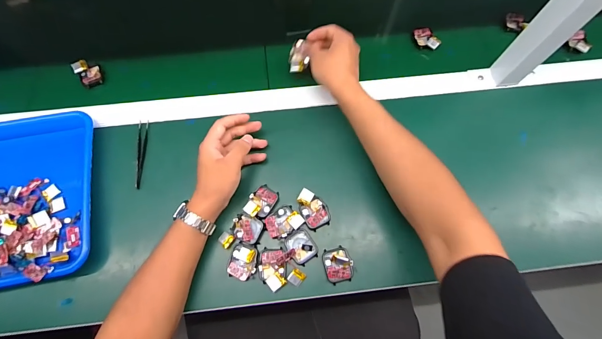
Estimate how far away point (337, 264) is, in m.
0.421
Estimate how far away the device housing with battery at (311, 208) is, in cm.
45.8
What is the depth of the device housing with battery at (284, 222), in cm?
45.2
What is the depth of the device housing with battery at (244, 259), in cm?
43.8
